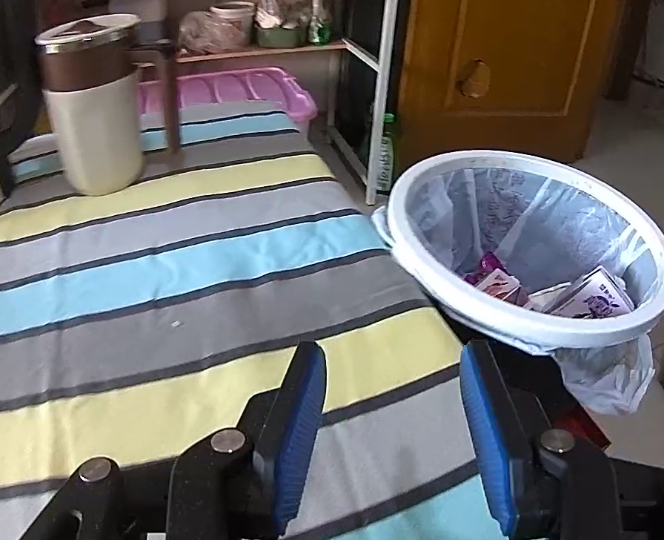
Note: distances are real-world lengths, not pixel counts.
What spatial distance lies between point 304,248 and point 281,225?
0.105ft

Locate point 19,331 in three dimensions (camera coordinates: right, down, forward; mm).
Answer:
(-198, 42, 235)

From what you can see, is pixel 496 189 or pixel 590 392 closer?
pixel 590 392

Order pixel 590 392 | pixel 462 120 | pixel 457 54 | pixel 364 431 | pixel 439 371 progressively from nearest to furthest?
pixel 364 431
pixel 439 371
pixel 590 392
pixel 457 54
pixel 462 120

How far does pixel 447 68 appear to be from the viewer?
1.20 m

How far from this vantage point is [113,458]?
0.606 feet

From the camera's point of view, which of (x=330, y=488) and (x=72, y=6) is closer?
(x=330, y=488)

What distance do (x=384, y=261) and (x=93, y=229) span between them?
220mm

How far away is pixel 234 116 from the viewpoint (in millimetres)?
473

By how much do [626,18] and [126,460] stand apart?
315.5cm

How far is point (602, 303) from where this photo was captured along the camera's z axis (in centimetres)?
32.5

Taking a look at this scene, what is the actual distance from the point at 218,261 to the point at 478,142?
4.229 feet

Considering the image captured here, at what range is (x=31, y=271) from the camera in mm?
277

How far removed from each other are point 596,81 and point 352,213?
1509mm

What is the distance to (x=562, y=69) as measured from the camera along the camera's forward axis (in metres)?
1.28

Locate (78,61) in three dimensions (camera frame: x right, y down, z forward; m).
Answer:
(-0.194, -0.147, 0.274)

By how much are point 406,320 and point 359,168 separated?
3.714 ft

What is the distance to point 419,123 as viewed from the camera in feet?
4.23

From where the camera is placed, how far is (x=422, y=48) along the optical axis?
3.751ft

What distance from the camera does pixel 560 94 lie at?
1.35 metres

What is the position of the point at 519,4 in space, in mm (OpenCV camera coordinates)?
(535, -785, 1098)

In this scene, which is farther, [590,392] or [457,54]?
[457,54]

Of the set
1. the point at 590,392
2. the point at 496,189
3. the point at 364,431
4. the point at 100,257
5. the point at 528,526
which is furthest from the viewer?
the point at 496,189
